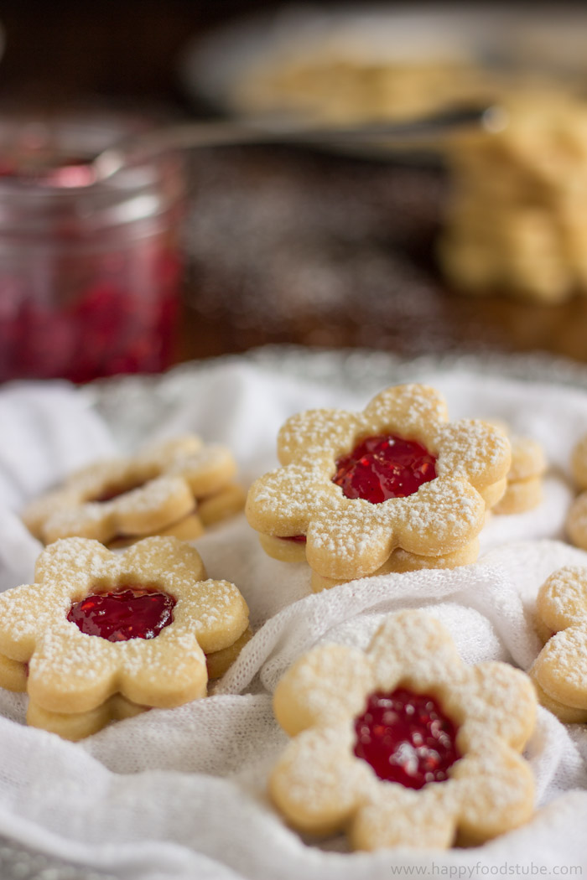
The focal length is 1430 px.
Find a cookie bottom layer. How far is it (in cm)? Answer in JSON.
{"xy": [409, 565], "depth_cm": 30.1}
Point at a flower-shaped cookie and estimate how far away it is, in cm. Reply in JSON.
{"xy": [404, 740], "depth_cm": 26.9}
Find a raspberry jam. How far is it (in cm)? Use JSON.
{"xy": [406, 738], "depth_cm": 26.9}
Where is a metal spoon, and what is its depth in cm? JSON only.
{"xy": [288, 135], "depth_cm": 48.9}
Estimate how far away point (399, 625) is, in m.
0.283
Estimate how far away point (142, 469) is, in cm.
36.3
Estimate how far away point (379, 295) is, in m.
0.587
